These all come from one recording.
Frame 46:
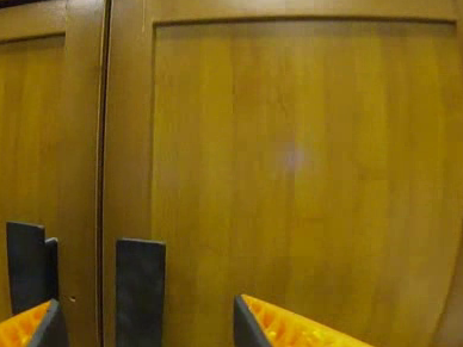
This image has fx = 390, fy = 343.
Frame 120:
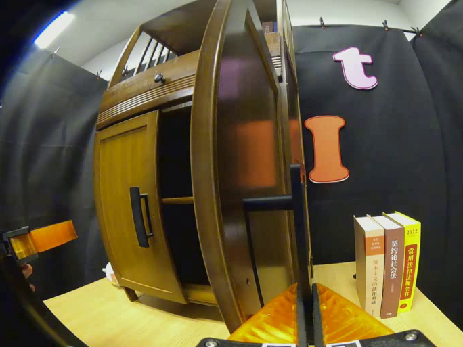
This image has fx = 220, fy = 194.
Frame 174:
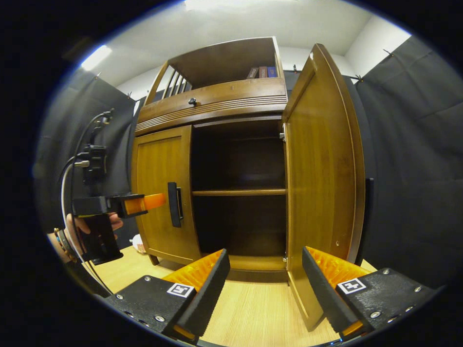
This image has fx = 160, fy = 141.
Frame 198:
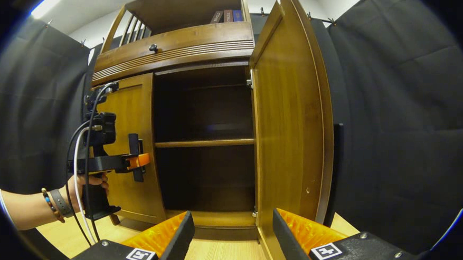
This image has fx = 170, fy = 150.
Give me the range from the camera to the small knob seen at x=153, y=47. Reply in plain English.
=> The picture puts the small knob seen at x=153, y=47 at a depth of 41.3 cm.
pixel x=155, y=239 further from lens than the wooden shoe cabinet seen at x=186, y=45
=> No
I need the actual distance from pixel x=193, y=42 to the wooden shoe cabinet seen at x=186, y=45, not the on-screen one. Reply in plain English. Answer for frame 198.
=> The wooden shoe cabinet seen at x=186, y=45 lies at a distance from pixel x=193, y=42 of about 2.3 cm.
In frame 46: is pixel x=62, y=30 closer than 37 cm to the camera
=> Yes
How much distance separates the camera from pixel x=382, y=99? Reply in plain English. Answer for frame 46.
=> Seen from the camera, pixel x=382, y=99 lies at a depth of 23.9 cm.
